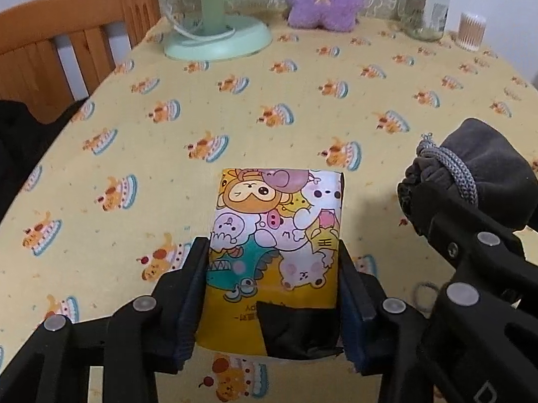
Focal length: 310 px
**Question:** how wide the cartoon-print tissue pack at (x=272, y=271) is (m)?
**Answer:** About 0.044 metres

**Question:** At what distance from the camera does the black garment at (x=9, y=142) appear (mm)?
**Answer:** About 532 millimetres

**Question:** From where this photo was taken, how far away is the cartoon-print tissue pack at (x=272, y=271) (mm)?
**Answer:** About 98 millimetres

